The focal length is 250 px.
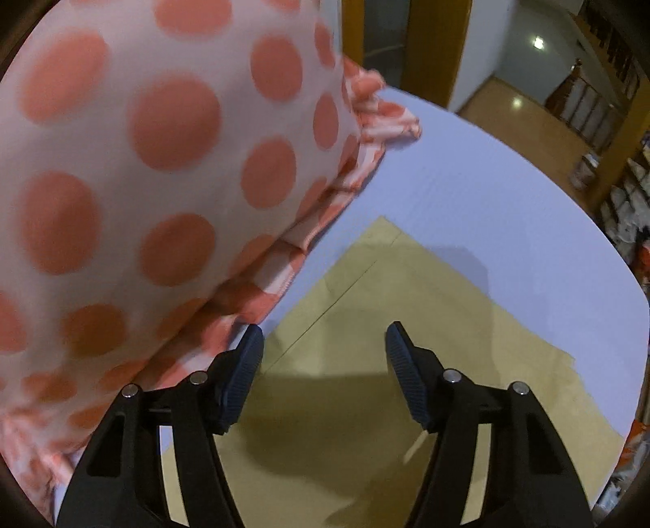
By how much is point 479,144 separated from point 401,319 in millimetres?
194

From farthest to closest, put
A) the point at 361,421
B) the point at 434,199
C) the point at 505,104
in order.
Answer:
the point at 505,104 → the point at 434,199 → the point at 361,421

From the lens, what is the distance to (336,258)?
0.433ft

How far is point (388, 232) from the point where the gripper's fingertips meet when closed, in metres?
0.066

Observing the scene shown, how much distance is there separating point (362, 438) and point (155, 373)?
10.6cm

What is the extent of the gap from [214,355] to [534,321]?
0.602 ft

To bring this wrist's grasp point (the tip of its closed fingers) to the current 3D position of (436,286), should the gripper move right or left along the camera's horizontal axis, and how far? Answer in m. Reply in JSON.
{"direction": "right", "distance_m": 0.059}

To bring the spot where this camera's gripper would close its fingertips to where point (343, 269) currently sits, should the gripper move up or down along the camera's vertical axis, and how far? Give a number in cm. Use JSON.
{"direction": "up", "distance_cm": 3.4}

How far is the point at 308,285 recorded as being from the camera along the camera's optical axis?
0.409 feet

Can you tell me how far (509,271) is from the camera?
0.419ft

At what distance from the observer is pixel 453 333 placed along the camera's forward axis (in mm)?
113

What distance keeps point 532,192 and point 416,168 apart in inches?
4.84

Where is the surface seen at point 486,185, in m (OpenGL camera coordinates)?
(0.127, 0.063, -0.161)

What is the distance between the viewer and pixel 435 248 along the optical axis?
0.442 ft

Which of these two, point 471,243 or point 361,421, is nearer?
point 361,421

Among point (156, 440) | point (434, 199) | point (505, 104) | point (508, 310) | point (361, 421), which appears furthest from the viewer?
point (505, 104)

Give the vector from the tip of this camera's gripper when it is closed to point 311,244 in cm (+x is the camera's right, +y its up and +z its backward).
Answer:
(-0.8, 4.8, -0.6)

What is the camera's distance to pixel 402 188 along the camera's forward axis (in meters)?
0.155

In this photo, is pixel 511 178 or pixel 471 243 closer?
pixel 471 243

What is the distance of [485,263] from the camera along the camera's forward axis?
13.0cm

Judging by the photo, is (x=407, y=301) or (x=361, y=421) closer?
(x=361, y=421)

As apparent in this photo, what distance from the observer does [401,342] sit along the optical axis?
9.3 cm

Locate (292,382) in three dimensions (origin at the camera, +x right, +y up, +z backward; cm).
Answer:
(-1.5, -5.4, -10.5)

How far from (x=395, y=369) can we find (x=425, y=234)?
8.1 cm

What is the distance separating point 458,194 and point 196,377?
18.4 centimetres

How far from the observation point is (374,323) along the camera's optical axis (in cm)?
11.7

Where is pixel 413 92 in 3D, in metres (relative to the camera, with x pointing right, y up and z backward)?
(0.505, 0.986, -1.114)
